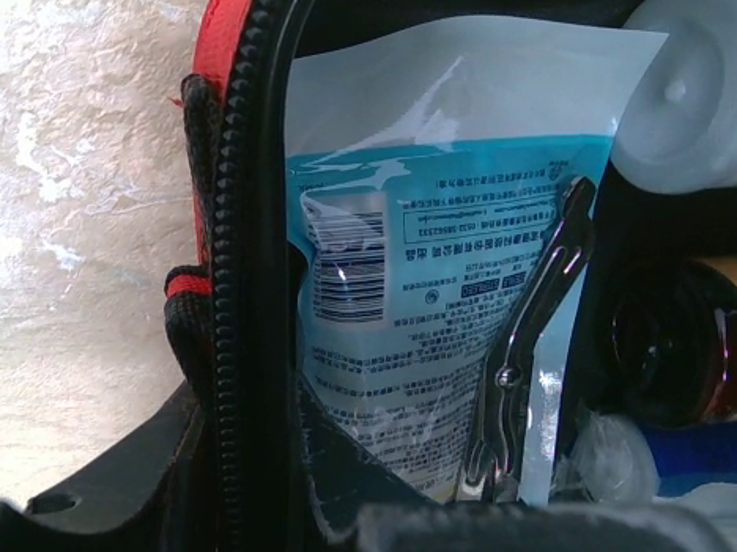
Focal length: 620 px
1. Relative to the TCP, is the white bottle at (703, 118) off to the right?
yes
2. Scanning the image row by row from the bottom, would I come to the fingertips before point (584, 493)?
No.
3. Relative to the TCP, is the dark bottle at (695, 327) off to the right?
yes
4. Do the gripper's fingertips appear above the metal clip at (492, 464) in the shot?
Yes.
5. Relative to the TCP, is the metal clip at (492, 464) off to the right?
yes
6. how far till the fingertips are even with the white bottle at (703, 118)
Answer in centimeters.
3 centimeters along the approach axis.
